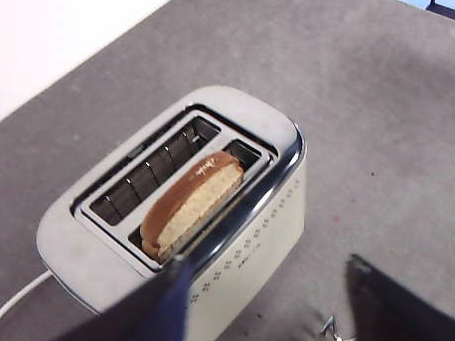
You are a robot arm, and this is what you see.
Q: If this photo were printed and then turned round through a half circle, which side would the toaster be on, left or right?
A: right
Q: From the camera's view, to sweep the toaster away from the gripper, do you sweep to the left?
A: yes
